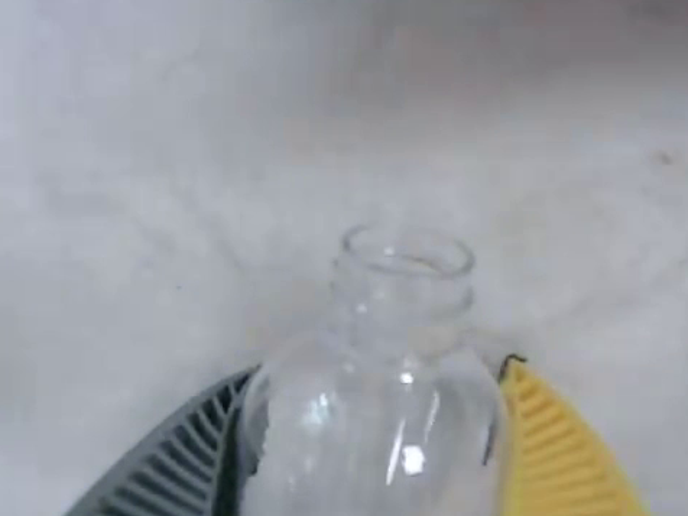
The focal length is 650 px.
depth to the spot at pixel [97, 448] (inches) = 5.4
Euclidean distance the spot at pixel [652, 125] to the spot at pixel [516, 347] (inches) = 1.9
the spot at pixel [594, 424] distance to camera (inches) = 5.4
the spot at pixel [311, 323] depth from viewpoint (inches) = 5.2
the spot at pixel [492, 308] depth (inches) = 5.1
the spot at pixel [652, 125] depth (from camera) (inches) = 4.8
